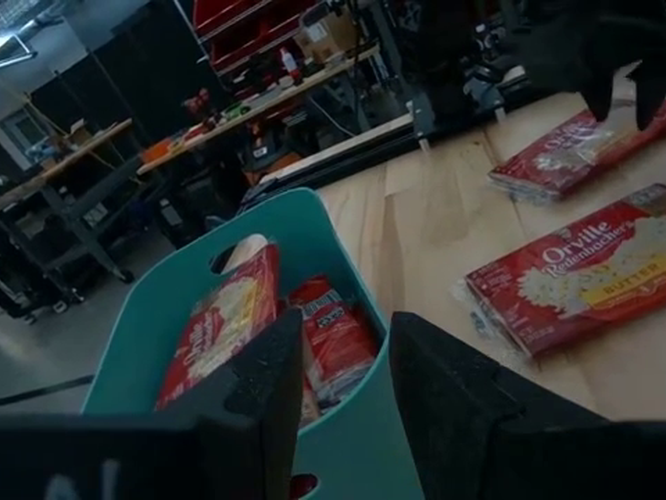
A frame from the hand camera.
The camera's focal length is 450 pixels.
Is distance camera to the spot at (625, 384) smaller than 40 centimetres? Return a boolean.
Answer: True
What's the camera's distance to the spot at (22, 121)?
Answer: 441.8 centimetres
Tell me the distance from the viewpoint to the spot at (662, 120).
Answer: 42.5 centimetres
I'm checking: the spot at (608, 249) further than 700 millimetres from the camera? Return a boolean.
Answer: False
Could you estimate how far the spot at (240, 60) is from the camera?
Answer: 340.1 centimetres
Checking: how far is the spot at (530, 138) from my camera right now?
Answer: 54.4 centimetres
